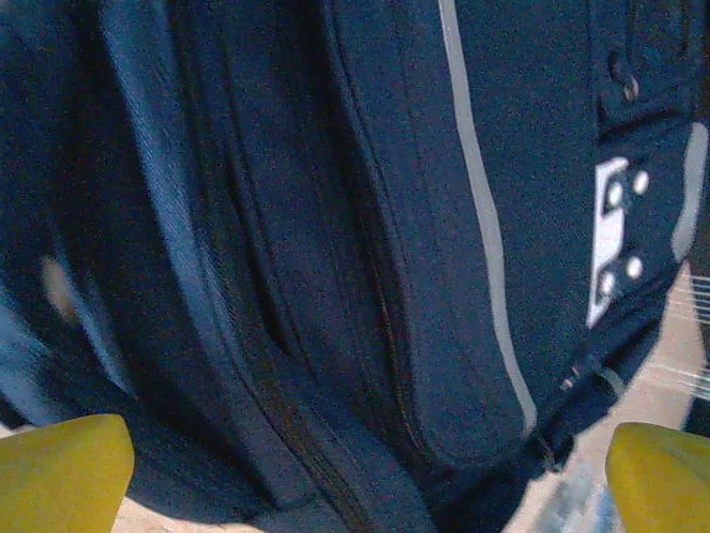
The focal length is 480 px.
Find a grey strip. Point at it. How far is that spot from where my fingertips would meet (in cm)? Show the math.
Where the fingertips would meet: at (367, 445), depth ≈ 9.3 cm
Grey strip: at (698, 142), depth ≈ 36.1 cm
Ahead = object depth − fingertip depth = 36.1 − 9.3 = 26.8 cm
Right of the fingertips ≈ 25.4 cm
Down from the fingertips ≈ -13.0 cm
Total distance = √(ahead² + right² + down²) = √(26.8² + 25.4² + (-13.0)²) = 39.1 cm
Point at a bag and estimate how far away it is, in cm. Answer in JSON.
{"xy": [367, 220], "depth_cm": 15.8}
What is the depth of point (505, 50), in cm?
19.7
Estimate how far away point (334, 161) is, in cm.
15.0
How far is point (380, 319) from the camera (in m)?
0.17
